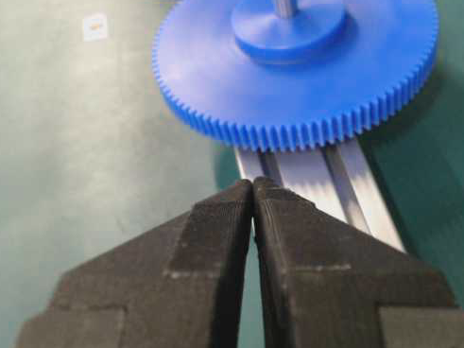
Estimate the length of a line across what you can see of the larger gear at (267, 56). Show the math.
Physical size ≈ 14.5 cm
Endpoints: (156, 77), (437, 24)
Size in pixels = √((437 - 156)² + (77 - 24)²) = 286 px
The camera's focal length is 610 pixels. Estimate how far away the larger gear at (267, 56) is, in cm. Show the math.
Depth = focal length · physical size / size in pixels = 610 · 14.5 / 286 = 30.9 cm
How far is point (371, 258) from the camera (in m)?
0.091
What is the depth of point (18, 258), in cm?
32.4
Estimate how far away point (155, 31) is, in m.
0.438
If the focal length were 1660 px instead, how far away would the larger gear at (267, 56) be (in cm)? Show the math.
Depth = focal length · physical size / size in pixels = 1660 · 14.5 / 286 = 84.2 cm
